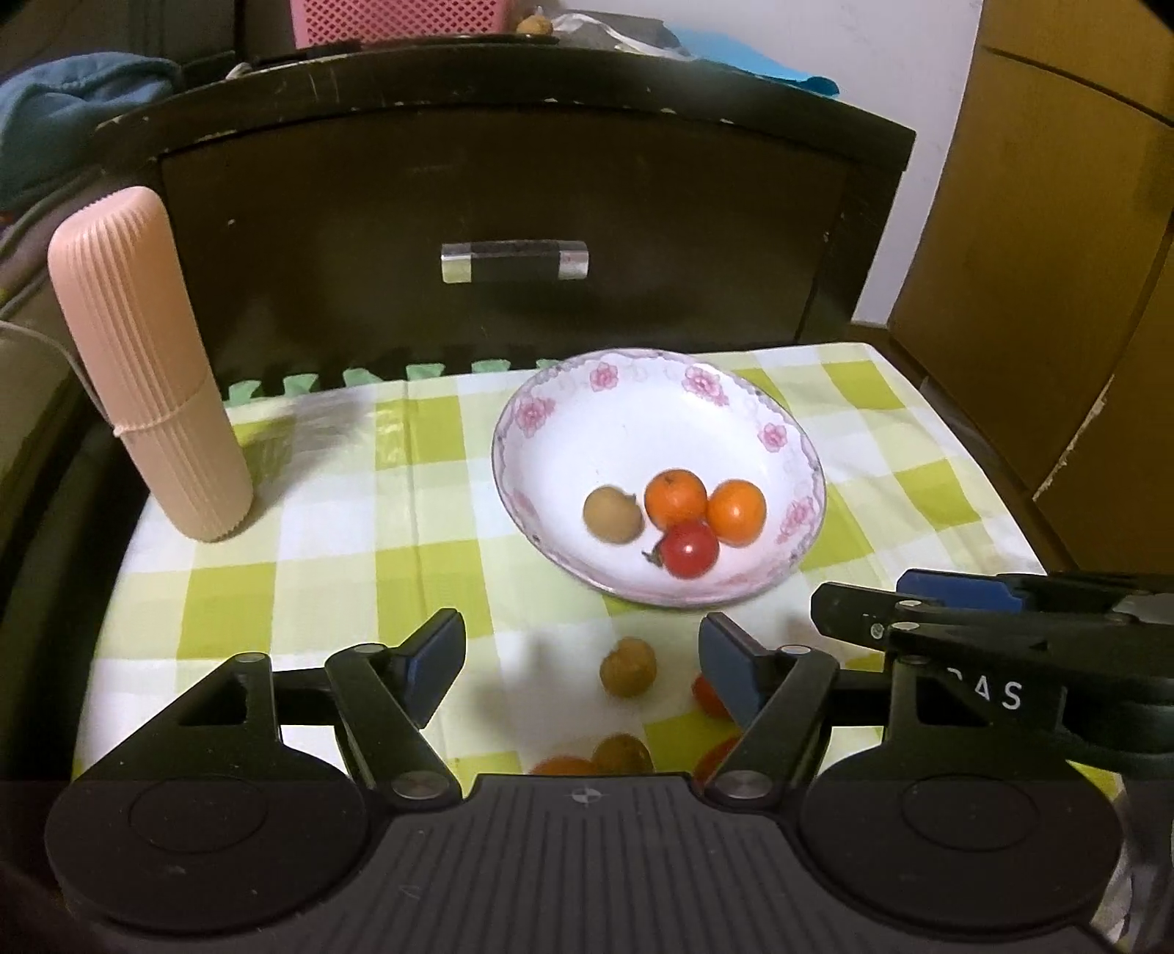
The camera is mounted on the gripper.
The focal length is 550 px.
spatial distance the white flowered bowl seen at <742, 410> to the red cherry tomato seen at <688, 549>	121 mm.
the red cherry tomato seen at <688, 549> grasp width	29 mm.
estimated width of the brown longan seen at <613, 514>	29 mm.
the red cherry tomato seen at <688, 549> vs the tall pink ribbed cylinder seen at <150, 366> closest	The tall pink ribbed cylinder.
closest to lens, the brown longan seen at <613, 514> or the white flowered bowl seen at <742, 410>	The brown longan.
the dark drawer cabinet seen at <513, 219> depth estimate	302 mm.
